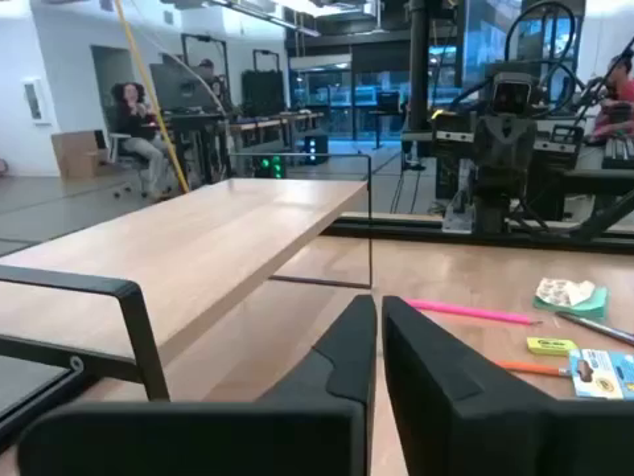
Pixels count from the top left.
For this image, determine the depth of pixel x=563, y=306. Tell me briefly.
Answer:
That's 1.6 feet.
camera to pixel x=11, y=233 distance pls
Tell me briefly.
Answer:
12.3 feet from the camera.
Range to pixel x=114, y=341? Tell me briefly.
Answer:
0.6 feet or so.
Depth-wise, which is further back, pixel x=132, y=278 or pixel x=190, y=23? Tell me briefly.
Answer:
Pixel x=190, y=23 is further away.
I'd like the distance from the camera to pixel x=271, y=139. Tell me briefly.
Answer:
Roughly 15.3 feet.
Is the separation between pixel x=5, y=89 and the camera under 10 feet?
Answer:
no
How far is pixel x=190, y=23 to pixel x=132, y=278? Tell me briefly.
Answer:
roughly 16.3 feet
